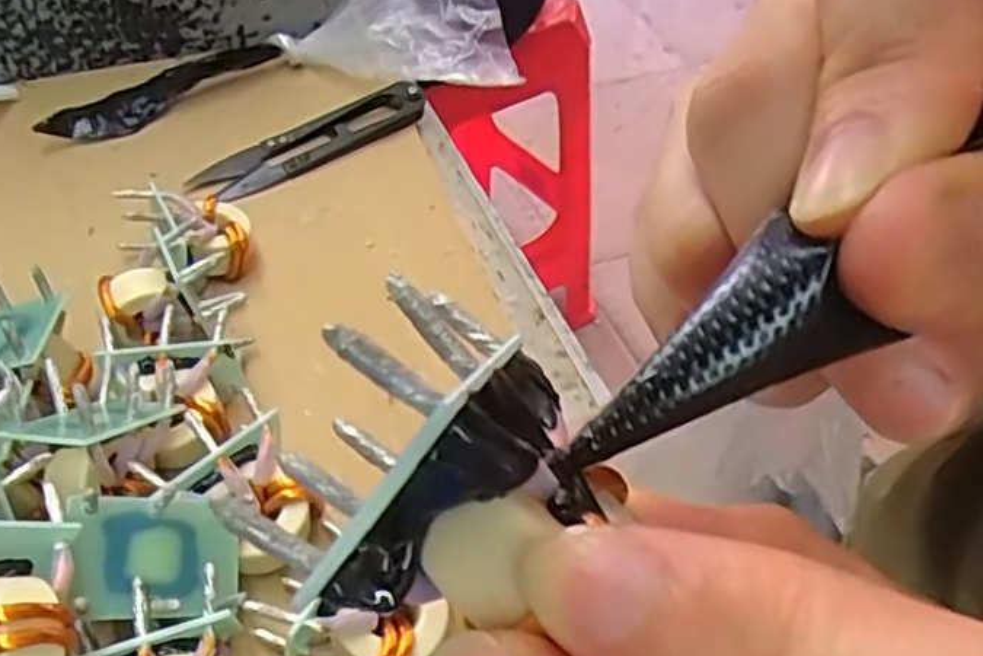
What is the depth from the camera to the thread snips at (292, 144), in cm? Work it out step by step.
Opposite edges: (186, 190), (422, 89)
True size across the line of sight ≈ 10.3 cm
Apparent size = √((422 - 186)² + (190 - 89)²) = 257 px
Focal length ≈ 860 px
Distance from the camera = focal length · true size / apparent size = 860 · 10.3 / 257 = 34.5 cm
